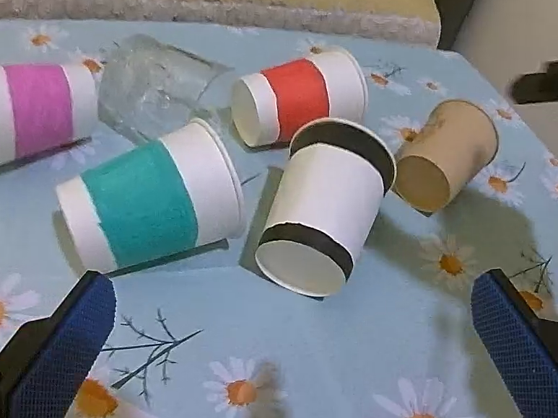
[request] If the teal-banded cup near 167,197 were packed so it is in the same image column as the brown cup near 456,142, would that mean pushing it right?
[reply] yes
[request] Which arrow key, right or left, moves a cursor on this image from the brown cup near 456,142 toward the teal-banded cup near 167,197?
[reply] left
